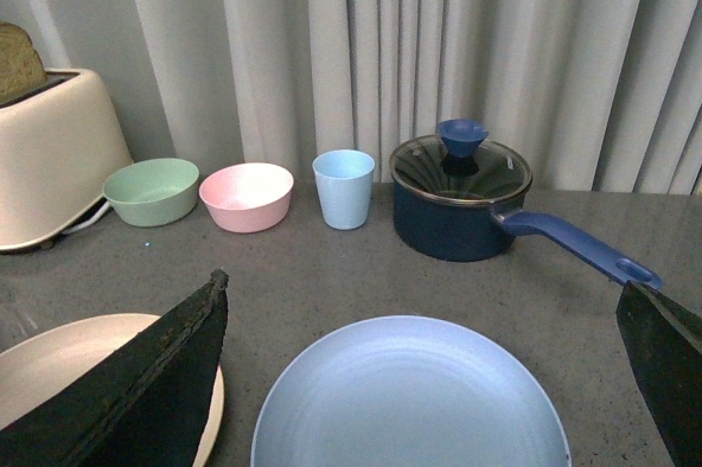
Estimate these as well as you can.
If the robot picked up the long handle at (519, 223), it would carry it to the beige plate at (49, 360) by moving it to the left in the frame.
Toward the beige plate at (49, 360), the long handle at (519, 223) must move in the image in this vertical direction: down.
